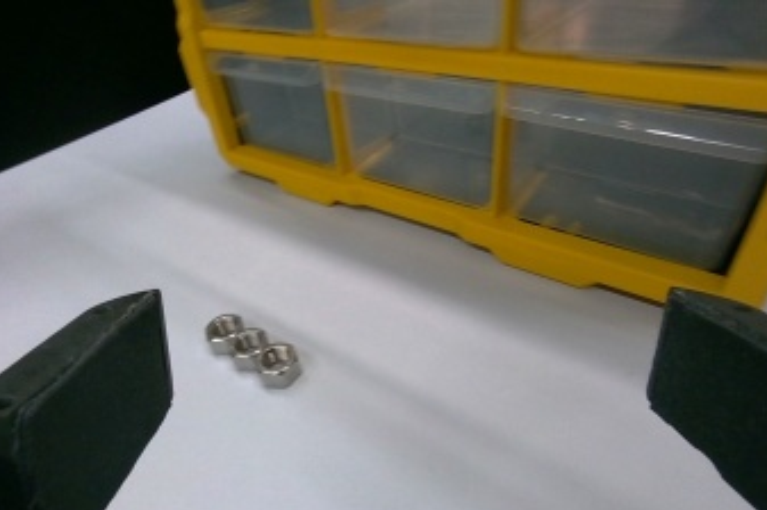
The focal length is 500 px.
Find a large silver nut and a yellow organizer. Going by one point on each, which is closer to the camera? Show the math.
Large silver nut: at (278, 356), depth ≈ 25.8 cm
Yellow organizer: at (590, 130), depth ≈ 22.4 cm
Depths: 22.4 < 25.8
Closer: yellow organizer
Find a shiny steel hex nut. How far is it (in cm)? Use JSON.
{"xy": [251, 335], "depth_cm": 26.7}
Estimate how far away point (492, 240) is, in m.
0.296
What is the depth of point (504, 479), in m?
0.198
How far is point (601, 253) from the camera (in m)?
0.259
